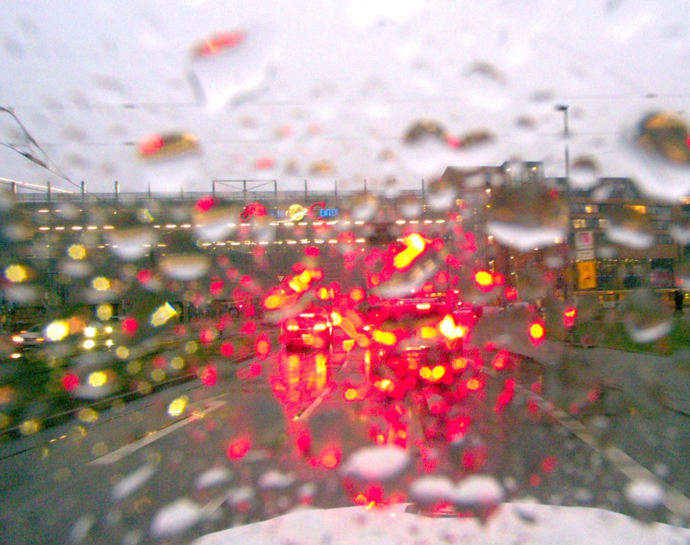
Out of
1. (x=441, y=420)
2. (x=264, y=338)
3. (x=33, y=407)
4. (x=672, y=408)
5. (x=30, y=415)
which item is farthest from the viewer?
(x=264, y=338)

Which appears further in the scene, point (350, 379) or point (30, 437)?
point (350, 379)

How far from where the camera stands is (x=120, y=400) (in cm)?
980

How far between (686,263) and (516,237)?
5.35m

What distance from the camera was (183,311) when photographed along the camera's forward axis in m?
78.4

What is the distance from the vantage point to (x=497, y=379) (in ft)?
34.0

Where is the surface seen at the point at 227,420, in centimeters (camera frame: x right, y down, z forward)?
(-158, 210, 769)

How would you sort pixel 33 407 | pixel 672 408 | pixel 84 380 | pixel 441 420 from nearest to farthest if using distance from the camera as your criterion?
pixel 672 408 → pixel 33 407 → pixel 441 420 → pixel 84 380

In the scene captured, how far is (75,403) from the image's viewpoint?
9522 millimetres

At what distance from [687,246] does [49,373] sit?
59.2ft

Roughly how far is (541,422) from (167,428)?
1242cm

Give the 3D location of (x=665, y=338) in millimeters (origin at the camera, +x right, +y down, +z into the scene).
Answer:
(11330, 2282, 16380)

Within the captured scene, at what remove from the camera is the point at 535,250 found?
16.4 m

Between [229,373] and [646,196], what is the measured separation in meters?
13.4

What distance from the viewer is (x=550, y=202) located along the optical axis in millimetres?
16236

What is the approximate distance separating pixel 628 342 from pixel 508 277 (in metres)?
4.77

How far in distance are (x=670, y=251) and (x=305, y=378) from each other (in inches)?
600

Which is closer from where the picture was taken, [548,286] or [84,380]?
[84,380]

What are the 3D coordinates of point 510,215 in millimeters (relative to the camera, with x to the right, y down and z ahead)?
(5625, -1888, 16715)

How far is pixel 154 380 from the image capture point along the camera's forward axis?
1236cm

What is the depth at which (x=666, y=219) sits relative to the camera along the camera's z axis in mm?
14608

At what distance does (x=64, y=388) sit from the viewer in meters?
12.0

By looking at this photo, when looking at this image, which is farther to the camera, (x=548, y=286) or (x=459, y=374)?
(x=548, y=286)
